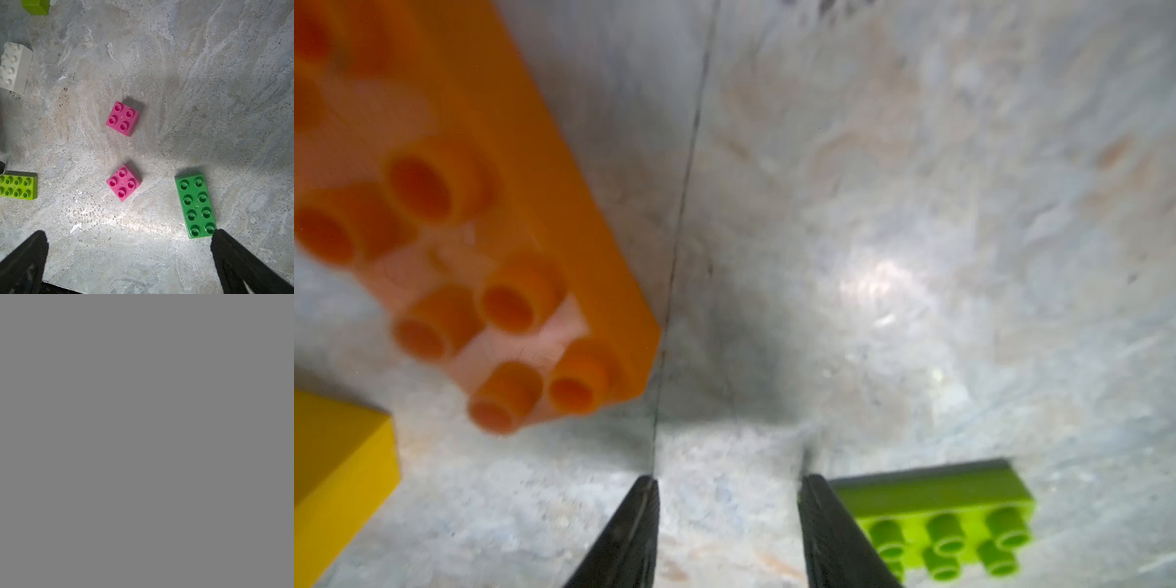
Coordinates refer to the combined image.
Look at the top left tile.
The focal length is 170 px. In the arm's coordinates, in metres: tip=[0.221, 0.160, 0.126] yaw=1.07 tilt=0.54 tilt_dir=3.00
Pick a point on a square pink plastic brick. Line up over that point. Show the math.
Square pink plastic brick: at (123, 182)
Spot straight below the gripper: (147, 190)
Gap right in the picture ≈ -0.027 m
Gap up in the picture ≈ 0.012 m
Picture right, in the arm's axes = (cos(yaw), sin(yaw)) = (cos(1.07), sin(1.07)) = (0.480, 0.877)
Picture up, in the arm's axes = (-sin(yaw), cos(yaw)) = (-0.877, 0.480)
Move = gap right · picture right + gap up · picture up = -0.027 · (0.480, 0.877) + 0.012 · (-0.877, 0.480) = (-0.023, -0.018) m
Target = tip + move = (0.221, 0.160) + (-0.023, -0.018) = (0.198, 0.142) m
Length of the move = √((-0.023)² + (-0.018)²) = 0.029 m
Lined up already (within 0.02 m)? 0.029 ≥ 0.02, so no
